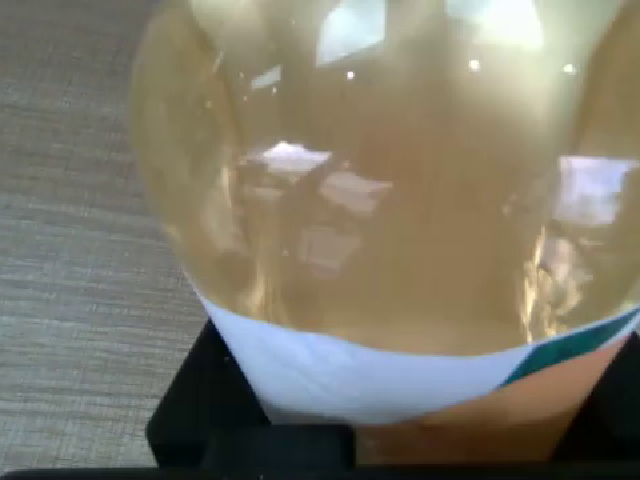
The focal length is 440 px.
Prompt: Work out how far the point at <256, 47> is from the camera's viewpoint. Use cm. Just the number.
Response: 20.5

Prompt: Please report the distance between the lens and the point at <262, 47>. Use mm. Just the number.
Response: 205

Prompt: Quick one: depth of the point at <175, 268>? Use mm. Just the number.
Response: 184

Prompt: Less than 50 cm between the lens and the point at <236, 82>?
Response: yes

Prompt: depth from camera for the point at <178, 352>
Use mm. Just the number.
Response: 170

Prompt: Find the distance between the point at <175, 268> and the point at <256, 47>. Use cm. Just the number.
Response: 10.8

